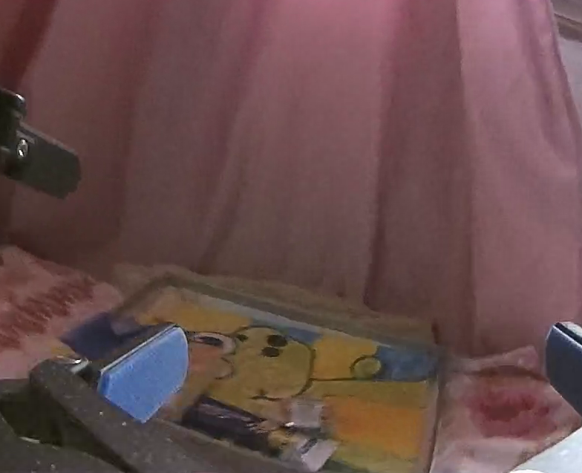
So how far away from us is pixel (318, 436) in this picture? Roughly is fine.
47 cm.
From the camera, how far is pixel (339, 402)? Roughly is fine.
55 cm.
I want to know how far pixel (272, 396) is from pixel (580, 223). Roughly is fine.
37 cm.
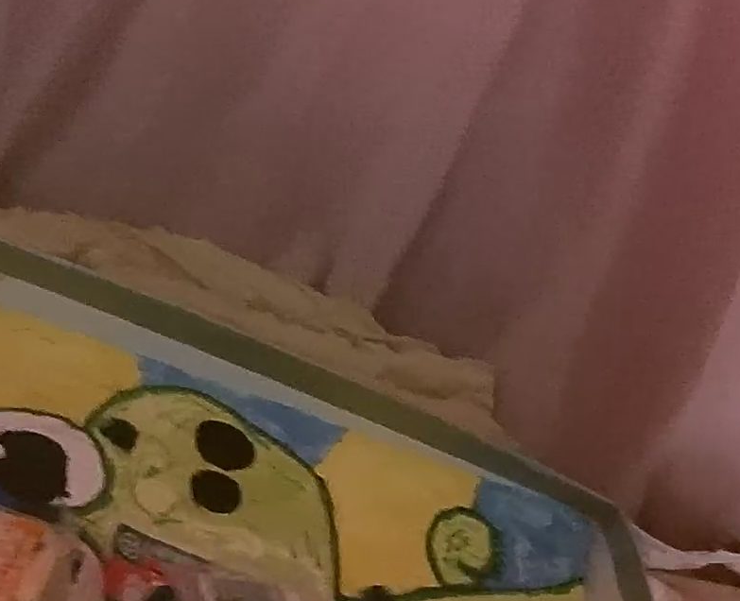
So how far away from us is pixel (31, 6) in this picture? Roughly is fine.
33 cm.
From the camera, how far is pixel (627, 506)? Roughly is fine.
37 cm.
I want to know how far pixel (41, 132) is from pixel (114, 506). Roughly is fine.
25 cm.
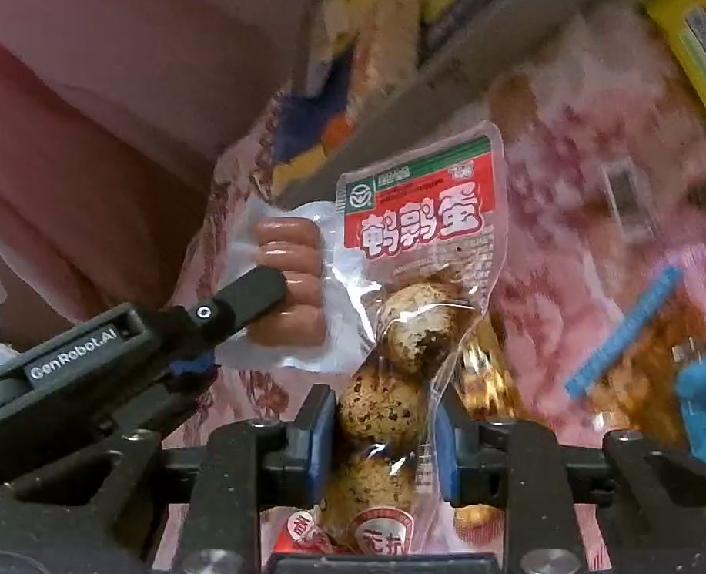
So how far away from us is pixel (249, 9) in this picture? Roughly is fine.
65 cm.
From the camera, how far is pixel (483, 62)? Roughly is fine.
27 cm.
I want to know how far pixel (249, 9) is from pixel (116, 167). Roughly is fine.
28 cm.
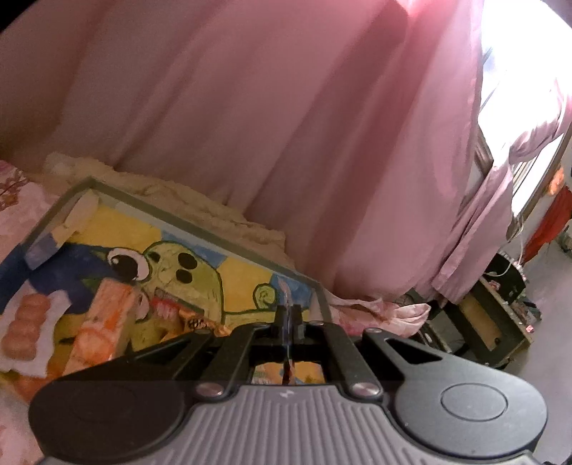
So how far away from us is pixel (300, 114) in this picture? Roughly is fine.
37 cm.
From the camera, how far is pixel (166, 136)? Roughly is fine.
36 cm.
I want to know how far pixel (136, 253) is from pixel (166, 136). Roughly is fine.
21 cm.
